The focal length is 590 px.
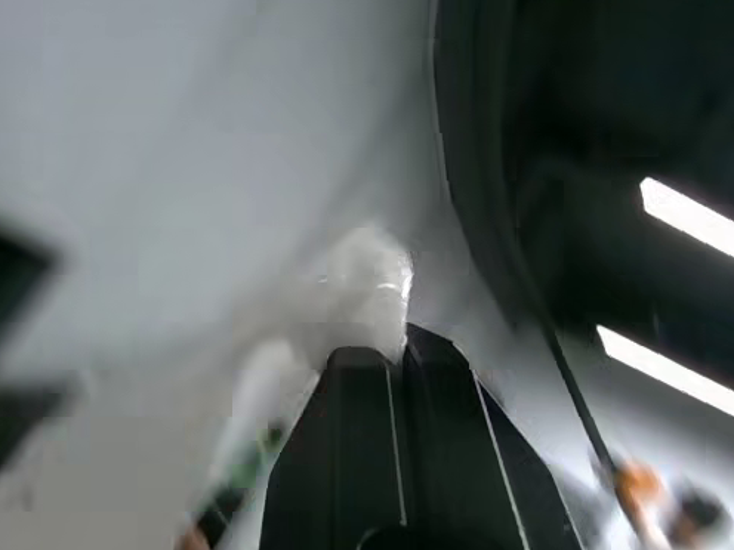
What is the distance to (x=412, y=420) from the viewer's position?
0.072 m

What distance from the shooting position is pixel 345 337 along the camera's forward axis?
92mm

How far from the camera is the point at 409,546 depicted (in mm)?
60

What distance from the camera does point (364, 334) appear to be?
0.298 feet

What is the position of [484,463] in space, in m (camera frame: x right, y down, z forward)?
(0.013, 0.021, 0.064)

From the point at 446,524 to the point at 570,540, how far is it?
0.044 feet

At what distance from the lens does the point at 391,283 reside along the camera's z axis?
0.102 m

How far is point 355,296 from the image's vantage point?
99 millimetres

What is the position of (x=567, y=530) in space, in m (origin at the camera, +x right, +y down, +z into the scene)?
(0.021, 0.027, 0.061)

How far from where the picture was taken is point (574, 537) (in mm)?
61

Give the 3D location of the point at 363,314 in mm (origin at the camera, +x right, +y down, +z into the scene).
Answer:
(-1, 6, 94)

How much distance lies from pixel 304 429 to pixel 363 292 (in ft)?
0.109

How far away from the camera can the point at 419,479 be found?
6.4 cm

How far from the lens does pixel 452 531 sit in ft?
0.190
